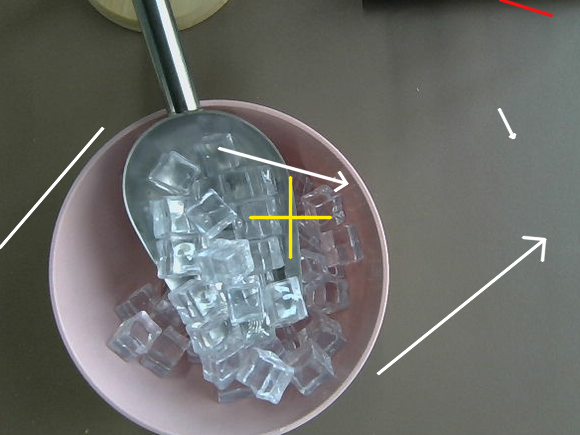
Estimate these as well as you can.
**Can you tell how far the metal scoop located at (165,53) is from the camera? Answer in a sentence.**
The camera is 24.3 cm from the metal scoop located at (165,53).

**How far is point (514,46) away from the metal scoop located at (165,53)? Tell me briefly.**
Straight line: 26.5 cm.

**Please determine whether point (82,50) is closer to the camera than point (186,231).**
no

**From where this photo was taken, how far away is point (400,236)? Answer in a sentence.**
I'd say 35.2 cm.

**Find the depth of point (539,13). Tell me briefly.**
About 35.0 cm from the camera.

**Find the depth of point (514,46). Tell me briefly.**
Looks like 35.1 cm.

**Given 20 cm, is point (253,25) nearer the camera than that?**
no

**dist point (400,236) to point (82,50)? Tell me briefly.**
roughly 29.8 cm

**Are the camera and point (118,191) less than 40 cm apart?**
yes

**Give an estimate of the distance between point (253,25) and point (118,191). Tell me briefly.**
Around 17.2 cm, point to point.

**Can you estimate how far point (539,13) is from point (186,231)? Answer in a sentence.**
I get 31.2 cm.

